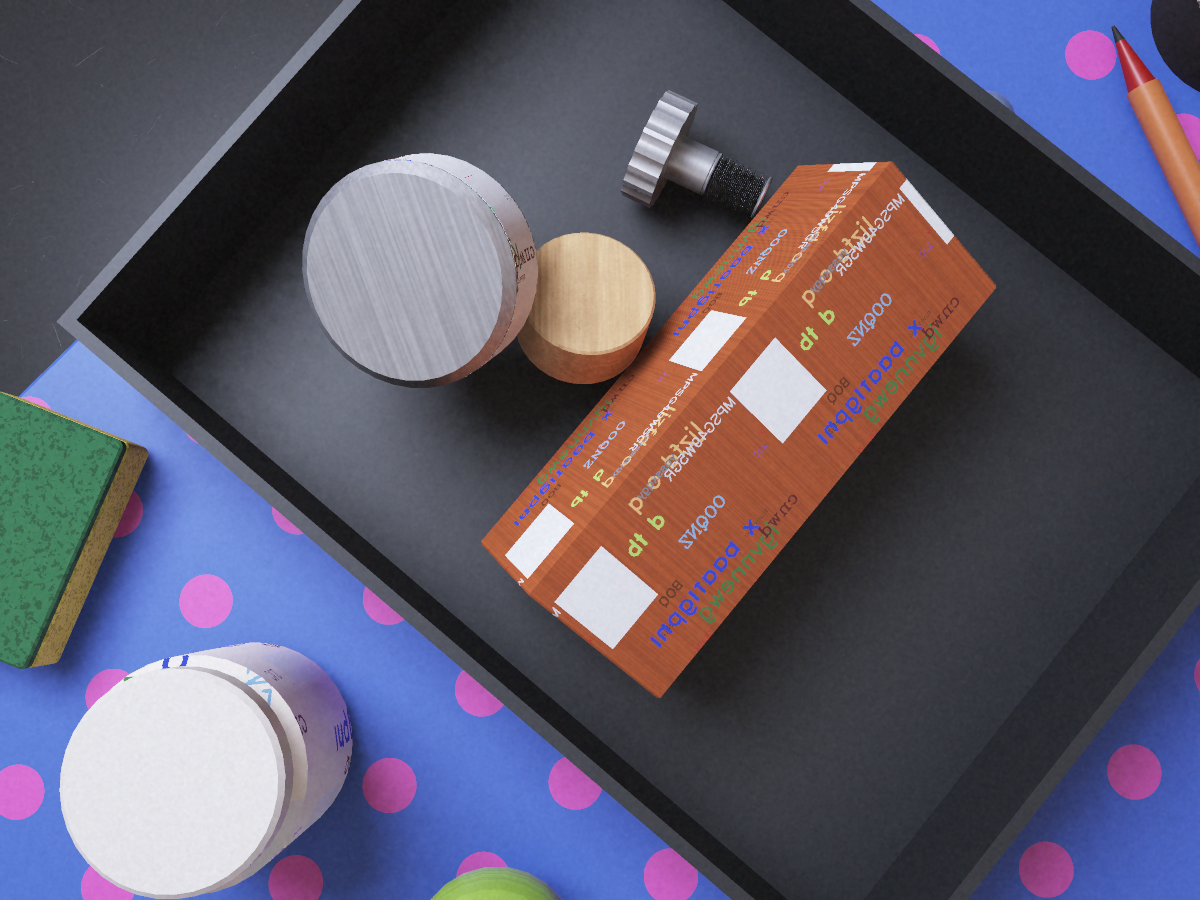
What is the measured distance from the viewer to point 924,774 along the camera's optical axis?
51.5cm

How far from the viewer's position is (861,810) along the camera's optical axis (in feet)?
1.685

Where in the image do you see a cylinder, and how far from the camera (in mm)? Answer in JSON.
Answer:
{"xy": [587, 308], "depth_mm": 475}

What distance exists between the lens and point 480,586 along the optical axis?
0.523 m

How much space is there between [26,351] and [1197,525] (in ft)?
3.760

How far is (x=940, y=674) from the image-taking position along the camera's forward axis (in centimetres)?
51.9

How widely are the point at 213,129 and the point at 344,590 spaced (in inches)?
35.65

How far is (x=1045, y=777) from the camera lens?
1.458ft

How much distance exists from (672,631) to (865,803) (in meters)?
0.133

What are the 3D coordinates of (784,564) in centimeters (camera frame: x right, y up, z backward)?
(8.0, -5.0, -52.4)

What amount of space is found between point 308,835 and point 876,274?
1.085ft

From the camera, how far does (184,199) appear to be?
1.534 feet

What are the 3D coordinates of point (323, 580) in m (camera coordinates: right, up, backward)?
(-0.121, -0.057, -0.527)

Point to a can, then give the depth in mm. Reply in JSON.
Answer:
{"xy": [419, 269], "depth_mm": 440}

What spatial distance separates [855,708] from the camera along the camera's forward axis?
518 millimetres

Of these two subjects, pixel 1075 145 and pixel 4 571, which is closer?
pixel 4 571

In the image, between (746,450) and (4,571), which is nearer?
(746,450)

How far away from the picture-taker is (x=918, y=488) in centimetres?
52.7

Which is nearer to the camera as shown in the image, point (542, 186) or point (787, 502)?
point (787, 502)
